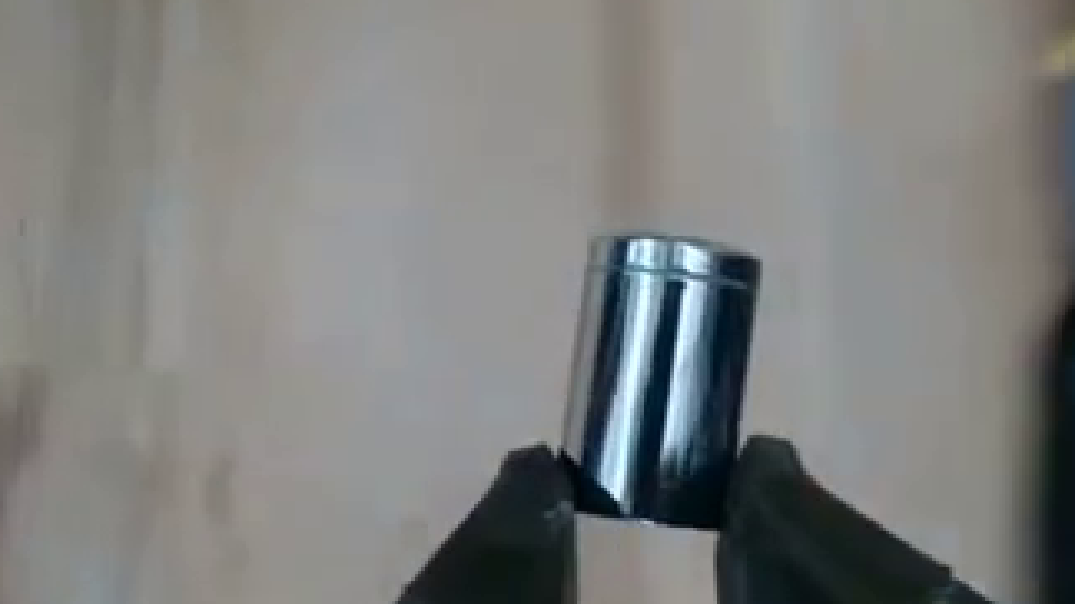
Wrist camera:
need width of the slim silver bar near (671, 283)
1.5 centimeters
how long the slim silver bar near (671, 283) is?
2.6 centimeters
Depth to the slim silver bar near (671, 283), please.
10.0 centimeters
